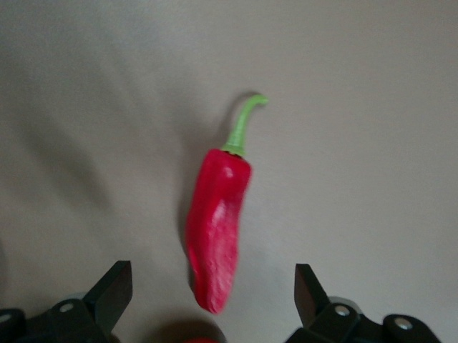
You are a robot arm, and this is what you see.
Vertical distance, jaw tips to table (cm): 6.1
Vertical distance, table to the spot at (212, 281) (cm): 3.4
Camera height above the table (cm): 20.4
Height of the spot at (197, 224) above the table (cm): 2.9
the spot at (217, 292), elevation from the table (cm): 3.3
